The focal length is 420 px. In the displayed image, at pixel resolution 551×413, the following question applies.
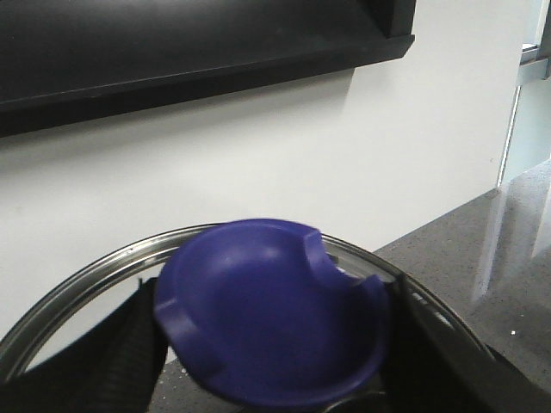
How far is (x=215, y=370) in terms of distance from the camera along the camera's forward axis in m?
0.088

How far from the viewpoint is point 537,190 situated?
76.3 cm

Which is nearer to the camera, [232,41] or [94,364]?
[94,364]

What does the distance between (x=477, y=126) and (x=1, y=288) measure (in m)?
0.673

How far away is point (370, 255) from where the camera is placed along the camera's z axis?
21.5 centimetres

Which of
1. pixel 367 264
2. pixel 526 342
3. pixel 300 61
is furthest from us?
pixel 526 342

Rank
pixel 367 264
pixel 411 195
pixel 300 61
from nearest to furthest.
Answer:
pixel 367 264
pixel 300 61
pixel 411 195

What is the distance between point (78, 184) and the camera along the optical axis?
0.365 metres

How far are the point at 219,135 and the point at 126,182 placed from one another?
10.2 cm

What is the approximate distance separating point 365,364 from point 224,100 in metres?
0.359

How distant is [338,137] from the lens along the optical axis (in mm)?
525

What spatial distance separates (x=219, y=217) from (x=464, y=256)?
375 millimetres

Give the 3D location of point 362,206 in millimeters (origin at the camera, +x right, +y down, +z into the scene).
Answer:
(120, 27, 592)

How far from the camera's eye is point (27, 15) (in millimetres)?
268

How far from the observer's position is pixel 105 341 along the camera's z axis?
76 mm

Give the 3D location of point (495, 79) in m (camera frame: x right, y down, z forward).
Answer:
(0.347, -0.171, 0.673)

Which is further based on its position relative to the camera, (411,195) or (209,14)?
(411,195)

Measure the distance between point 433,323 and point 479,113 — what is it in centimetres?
67.9

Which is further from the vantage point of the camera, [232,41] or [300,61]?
[300,61]

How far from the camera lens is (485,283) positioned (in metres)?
0.564

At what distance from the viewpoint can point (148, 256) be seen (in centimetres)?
18.5

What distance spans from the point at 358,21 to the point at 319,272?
0.369m

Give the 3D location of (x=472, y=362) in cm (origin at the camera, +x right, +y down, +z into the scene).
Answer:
(3.3, 3.0, 7.2)
